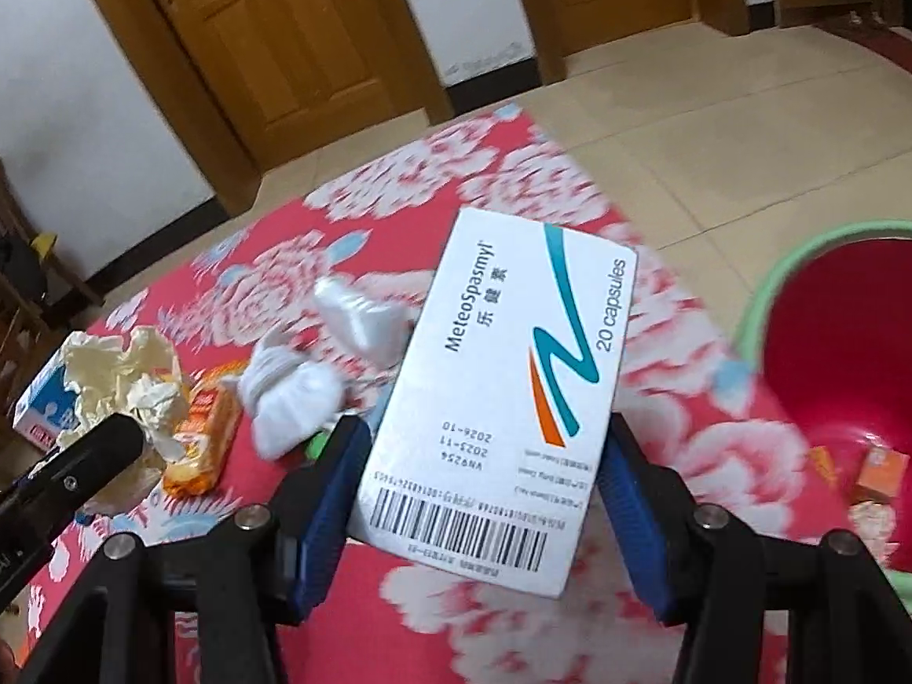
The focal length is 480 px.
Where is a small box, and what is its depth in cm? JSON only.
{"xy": [478, 477], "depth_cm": 9.7}
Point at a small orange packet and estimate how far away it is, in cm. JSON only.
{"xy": [208, 430], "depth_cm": 25.1}
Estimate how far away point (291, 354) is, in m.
0.251
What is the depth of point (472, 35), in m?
1.505
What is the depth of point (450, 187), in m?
0.369
